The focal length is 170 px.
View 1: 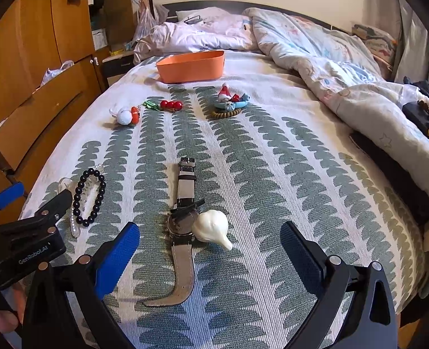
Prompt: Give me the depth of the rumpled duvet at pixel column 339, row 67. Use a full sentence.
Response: In this image, the depth of the rumpled duvet at pixel column 339, row 67 is roughly 39.3 cm.

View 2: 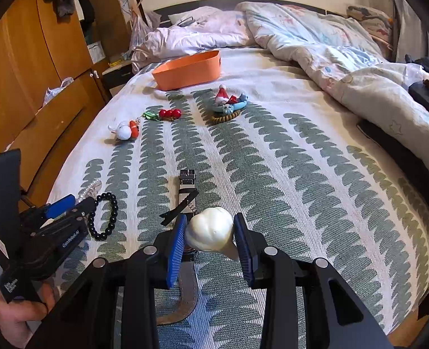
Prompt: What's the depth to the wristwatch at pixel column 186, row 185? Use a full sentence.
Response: The estimated depth of the wristwatch at pixel column 186, row 185 from the camera is 21.3 cm.

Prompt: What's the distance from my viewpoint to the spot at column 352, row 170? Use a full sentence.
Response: The distance between the lens and the spot at column 352, row 170 is 18.1 cm.

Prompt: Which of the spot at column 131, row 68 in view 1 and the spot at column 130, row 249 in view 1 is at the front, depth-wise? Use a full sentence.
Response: Looking at the spot at column 131, row 68 in view 1 and the spot at column 130, row 249 in view 1, what sits nearer the lens is the spot at column 130, row 249 in view 1.

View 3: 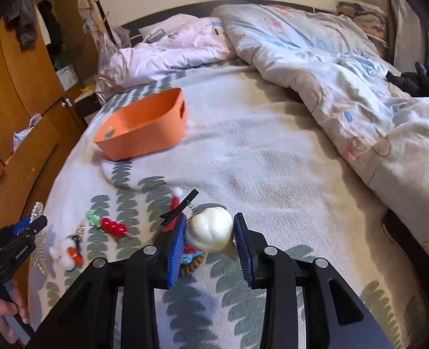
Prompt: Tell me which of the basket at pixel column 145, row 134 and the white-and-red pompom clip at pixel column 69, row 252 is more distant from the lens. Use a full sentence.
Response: Of the basket at pixel column 145, row 134 and the white-and-red pompom clip at pixel column 69, row 252, the one sitting further away is the basket.

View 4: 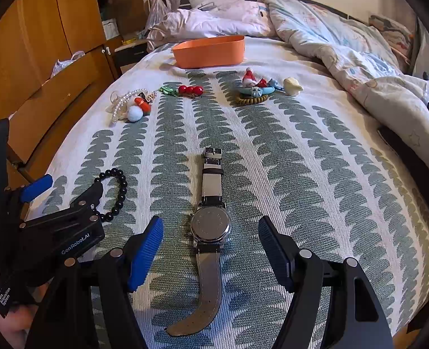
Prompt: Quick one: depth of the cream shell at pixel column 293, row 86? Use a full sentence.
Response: Looking through the camera, the cream shell at pixel column 293, row 86 is about 24.9 cm away.

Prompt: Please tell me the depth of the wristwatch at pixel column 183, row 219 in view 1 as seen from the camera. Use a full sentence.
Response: As far as I can tell, the wristwatch at pixel column 183, row 219 in view 1 is 17.4 cm from the camera.

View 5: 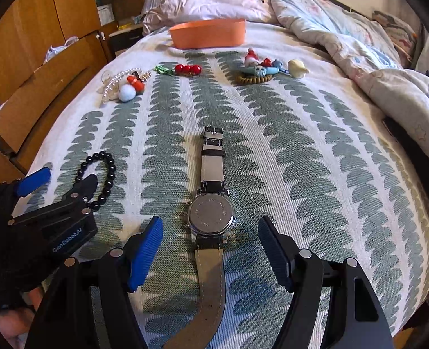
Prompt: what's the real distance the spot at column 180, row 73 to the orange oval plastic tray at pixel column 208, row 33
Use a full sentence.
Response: The distance of the spot at column 180, row 73 from the orange oval plastic tray at pixel column 208, row 33 is about 16.0 cm.

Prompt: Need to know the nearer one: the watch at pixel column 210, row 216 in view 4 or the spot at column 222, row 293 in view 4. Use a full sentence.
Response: Of the two, the watch at pixel column 210, row 216 in view 4 and the spot at column 222, row 293 in view 4, the one nearest the camera is the spot at column 222, row 293 in view 4.

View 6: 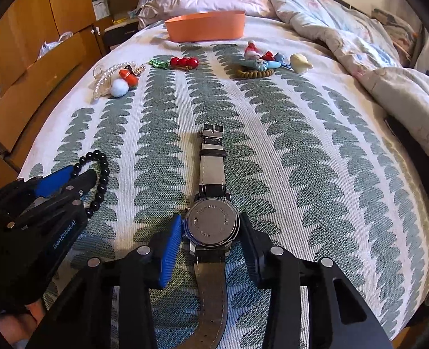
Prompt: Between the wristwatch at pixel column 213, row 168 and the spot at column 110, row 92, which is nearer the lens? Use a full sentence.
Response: Of the spot at column 110, row 92 and the wristwatch at pixel column 213, row 168, the lower depth value goes to the wristwatch at pixel column 213, row 168.

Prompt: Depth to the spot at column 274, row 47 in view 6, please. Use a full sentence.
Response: The spot at column 274, row 47 in view 6 appears at a camera distance of 29.1 cm.

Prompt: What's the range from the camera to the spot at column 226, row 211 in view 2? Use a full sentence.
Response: The estimated depth of the spot at column 226, row 211 in view 2 from the camera is 11.0 cm.

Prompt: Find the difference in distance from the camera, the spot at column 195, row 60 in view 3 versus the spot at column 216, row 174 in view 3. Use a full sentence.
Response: With the spot at column 216, row 174 in view 3 set to zero depth, the spot at column 195, row 60 in view 3 sits at 38.2 cm.

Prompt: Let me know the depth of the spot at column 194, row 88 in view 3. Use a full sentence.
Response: The distance from the camera to the spot at column 194, row 88 in view 3 comes out to 50.6 cm.

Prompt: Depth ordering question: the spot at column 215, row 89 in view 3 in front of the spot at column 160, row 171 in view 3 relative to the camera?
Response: nope

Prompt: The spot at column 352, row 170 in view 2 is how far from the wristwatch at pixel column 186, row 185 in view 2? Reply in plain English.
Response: Straight-line distance, the wristwatch at pixel column 186, row 185 in view 2 to the spot at column 352, row 170 in view 2: 22.4 cm.

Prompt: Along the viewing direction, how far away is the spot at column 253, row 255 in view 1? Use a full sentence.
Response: As far as I can tell, the spot at column 253, row 255 in view 1 is 15.0 cm from the camera.

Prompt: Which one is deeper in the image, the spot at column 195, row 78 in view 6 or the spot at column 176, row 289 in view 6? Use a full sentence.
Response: Comparing the spot at column 176, row 289 in view 6 with the spot at column 195, row 78 in view 6, the object at greater depth is the spot at column 195, row 78 in view 6.

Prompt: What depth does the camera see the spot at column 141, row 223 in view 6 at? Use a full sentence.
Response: Along the camera's viewing axis, the spot at column 141, row 223 in view 6 is 12.3 cm out.

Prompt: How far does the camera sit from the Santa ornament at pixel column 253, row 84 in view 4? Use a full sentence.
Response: The camera is separated from the Santa ornament at pixel column 253, row 84 in view 4 by 25.1 cm.

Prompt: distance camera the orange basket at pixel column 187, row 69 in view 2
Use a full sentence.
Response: The photo places the orange basket at pixel column 187, row 69 in view 2 at a depth of 39.2 cm.

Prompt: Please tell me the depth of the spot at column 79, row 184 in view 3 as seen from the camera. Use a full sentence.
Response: From where the picture was taken, the spot at column 79, row 184 in view 3 is about 29.5 cm away.

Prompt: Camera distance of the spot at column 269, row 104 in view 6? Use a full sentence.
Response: Looking through the camera, the spot at column 269, row 104 in view 6 is about 17.0 cm away.

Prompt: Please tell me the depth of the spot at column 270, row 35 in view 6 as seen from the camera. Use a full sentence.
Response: The depth of the spot at column 270, row 35 in view 6 is 37.0 cm.

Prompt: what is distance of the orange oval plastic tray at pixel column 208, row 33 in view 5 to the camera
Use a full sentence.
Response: The depth of the orange oval plastic tray at pixel column 208, row 33 in view 5 is 31.3 cm.

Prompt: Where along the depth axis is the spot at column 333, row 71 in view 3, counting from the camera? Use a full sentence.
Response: The camera is separated from the spot at column 333, row 71 in view 3 by 26.1 cm.

